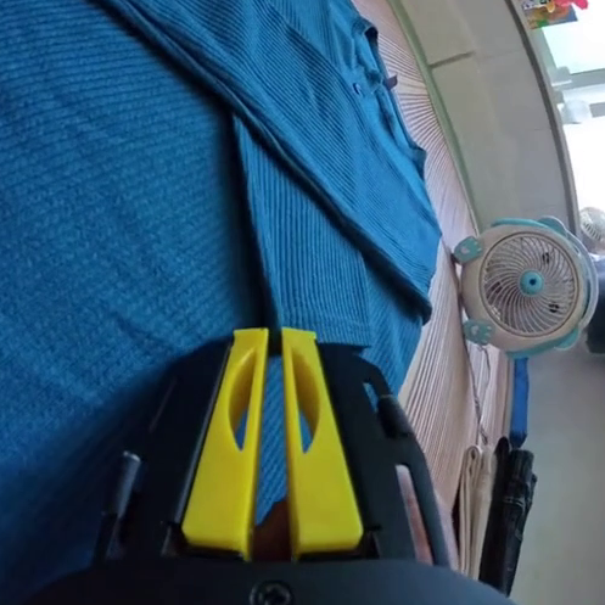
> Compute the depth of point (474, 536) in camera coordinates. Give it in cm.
75.8 centimetres
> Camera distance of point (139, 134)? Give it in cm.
24.0 centimetres
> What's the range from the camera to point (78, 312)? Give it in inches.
7.4 inches
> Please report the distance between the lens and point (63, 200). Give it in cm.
18.8 centimetres
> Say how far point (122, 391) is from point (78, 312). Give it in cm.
6.1 centimetres
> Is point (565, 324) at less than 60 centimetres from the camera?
no
